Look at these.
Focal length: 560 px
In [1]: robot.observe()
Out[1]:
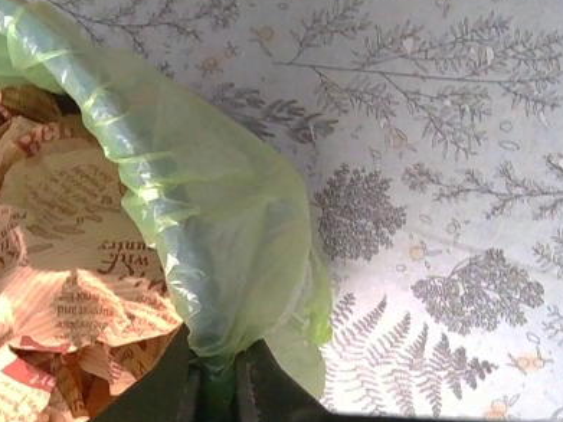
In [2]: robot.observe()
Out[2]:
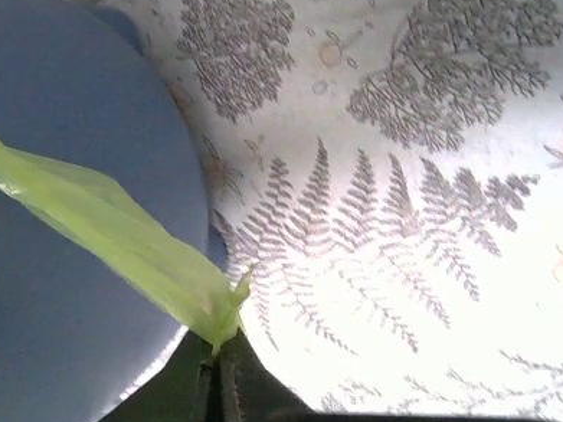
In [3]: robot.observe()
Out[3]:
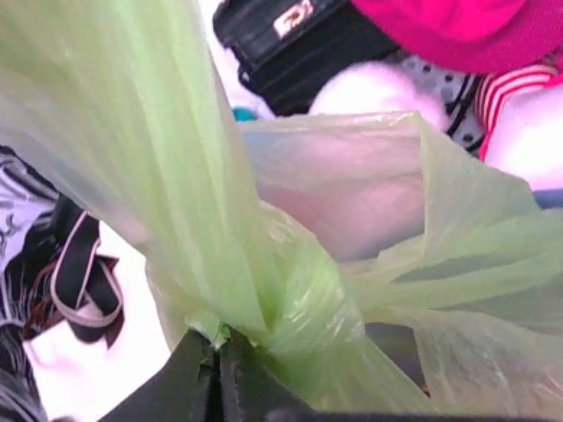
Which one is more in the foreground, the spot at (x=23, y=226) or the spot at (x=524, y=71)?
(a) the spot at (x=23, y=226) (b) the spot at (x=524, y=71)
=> (b)
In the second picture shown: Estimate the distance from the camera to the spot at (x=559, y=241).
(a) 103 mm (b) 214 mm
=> (b)
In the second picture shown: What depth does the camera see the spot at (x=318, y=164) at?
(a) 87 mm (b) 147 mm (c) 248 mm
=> (c)
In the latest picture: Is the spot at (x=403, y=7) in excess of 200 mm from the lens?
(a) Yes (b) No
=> (a)
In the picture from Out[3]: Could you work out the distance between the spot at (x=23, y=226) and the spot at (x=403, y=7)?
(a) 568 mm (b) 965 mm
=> (a)
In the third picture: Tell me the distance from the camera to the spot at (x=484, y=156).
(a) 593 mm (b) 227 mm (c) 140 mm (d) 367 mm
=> (a)
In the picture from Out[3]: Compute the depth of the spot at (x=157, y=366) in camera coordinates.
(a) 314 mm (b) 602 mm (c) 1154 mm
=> (b)
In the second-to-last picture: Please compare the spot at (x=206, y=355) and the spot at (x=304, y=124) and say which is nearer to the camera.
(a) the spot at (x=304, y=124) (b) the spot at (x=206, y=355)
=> (b)
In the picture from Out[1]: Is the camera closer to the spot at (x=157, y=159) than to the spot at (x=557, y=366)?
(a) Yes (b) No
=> (a)
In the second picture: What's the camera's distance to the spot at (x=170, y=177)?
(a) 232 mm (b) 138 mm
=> (a)
